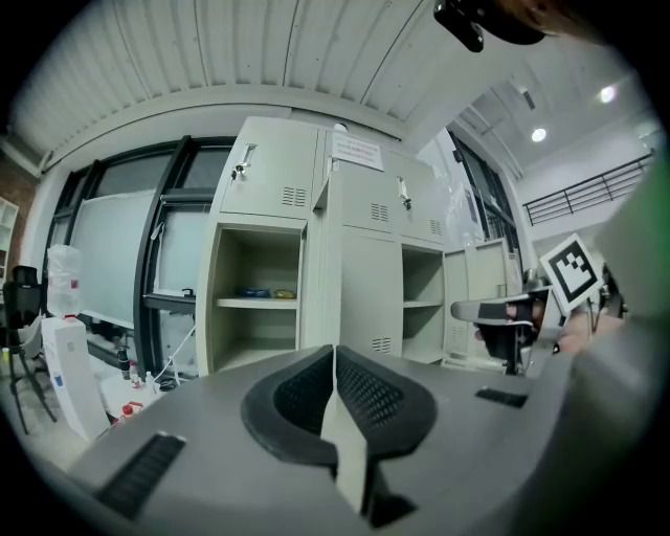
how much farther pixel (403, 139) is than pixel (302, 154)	852 millimeters.
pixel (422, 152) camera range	1461 millimeters.
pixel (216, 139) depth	1116 millimeters.
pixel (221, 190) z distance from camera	391 millimeters.
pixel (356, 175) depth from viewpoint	531 millimeters.
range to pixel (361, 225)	501 millimeters.
